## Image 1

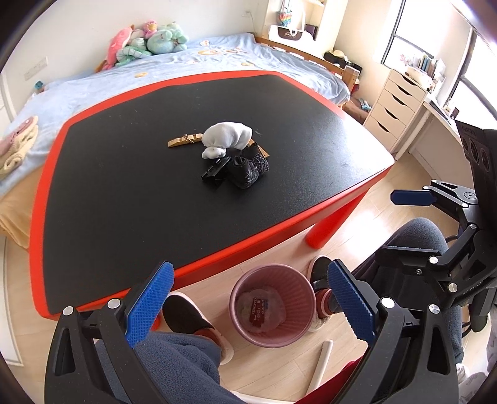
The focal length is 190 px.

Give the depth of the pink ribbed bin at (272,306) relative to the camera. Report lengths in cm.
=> around 56.6 cm
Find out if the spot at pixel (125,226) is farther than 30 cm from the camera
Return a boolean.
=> false
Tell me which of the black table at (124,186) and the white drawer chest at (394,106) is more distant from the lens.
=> the white drawer chest
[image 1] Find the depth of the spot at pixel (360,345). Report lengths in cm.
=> around 51.3 cm
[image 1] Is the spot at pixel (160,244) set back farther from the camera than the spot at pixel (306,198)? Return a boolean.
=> false
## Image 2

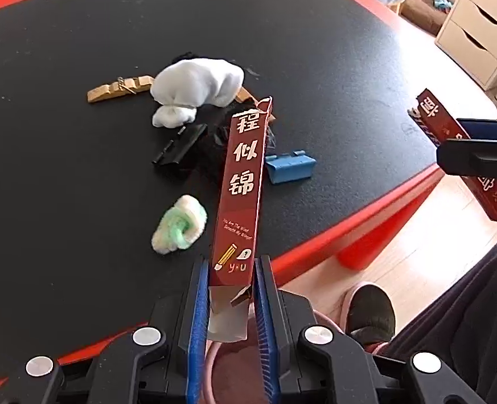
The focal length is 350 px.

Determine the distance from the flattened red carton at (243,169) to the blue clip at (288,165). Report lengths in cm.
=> around 10.5 cm
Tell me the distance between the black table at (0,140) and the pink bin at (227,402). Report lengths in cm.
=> around 53.2 cm
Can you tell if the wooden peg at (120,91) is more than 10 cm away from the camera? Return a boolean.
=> true
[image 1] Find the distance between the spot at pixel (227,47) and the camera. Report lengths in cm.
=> around 101.6 cm
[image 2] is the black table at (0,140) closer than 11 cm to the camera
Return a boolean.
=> false
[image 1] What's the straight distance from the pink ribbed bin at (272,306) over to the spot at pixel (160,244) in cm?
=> around 50.1 cm
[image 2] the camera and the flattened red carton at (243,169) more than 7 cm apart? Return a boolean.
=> true
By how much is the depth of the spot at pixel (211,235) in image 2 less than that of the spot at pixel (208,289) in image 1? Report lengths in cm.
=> 37.5 cm
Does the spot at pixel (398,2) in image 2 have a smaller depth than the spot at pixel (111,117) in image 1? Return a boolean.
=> false
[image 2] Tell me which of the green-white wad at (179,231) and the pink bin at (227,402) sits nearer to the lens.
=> the green-white wad
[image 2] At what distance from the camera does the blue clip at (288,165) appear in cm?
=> around 23.8 cm
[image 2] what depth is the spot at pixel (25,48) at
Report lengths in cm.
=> around 28.6 cm
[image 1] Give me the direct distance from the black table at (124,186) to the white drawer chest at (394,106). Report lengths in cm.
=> around 169.9 cm
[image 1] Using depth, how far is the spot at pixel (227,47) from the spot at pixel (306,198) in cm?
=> around 142.7 cm
